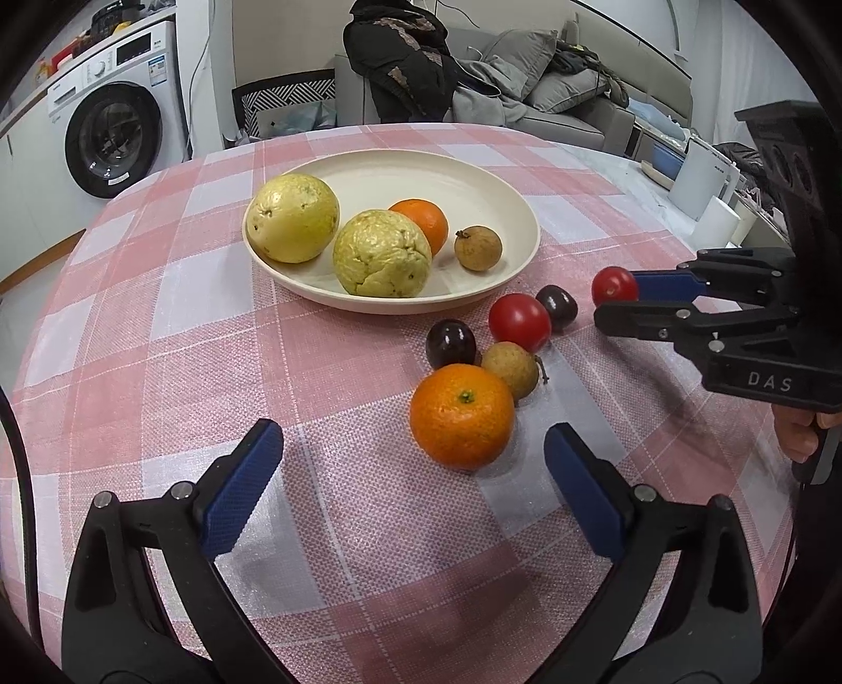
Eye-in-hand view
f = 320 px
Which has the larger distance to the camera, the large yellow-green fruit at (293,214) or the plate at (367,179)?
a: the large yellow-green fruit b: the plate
b
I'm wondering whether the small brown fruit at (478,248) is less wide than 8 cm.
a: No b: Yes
b
